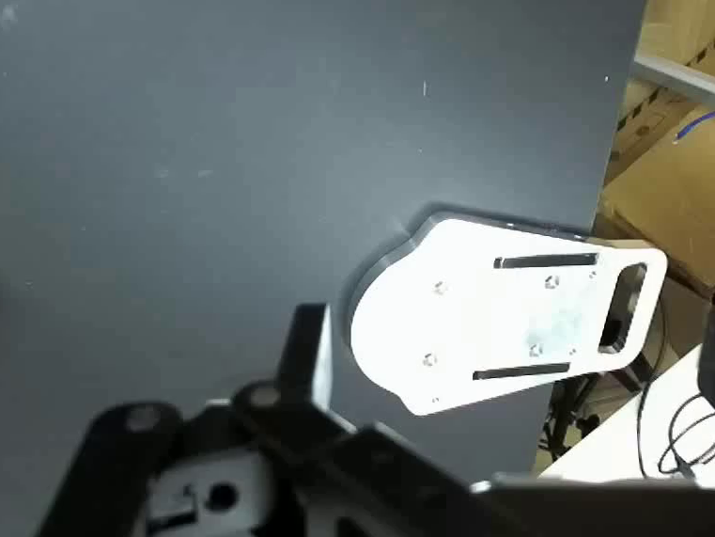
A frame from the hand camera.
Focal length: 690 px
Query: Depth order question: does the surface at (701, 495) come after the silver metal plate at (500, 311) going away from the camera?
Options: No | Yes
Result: No
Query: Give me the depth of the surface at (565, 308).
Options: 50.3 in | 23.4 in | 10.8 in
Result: 23.4 in
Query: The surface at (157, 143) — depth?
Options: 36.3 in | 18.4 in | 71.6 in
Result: 18.4 in
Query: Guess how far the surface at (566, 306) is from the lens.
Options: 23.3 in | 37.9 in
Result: 23.3 in
